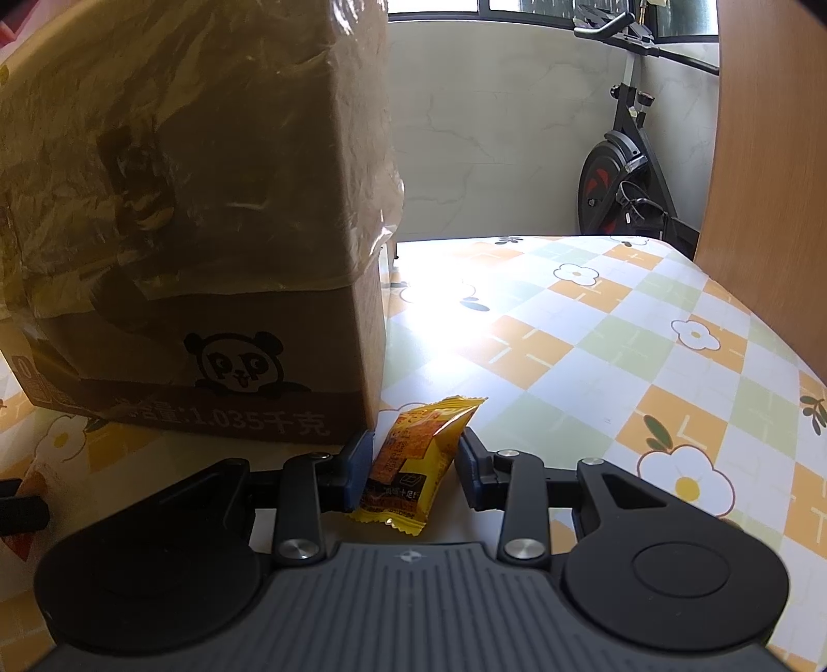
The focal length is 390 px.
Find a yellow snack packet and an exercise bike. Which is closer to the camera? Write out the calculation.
Yellow snack packet: at (414, 458), depth ~ 12.0 cm
Exercise bike: at (624, 197), depth ~ 69.8 cm
Depths: 12.0 < 69.8
Answer: yellow snack packet
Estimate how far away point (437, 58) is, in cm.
112.0
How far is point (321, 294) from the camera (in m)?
0.126
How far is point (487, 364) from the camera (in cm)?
21.5
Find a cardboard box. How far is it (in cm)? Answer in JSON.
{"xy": [202, 187], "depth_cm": 10.0}
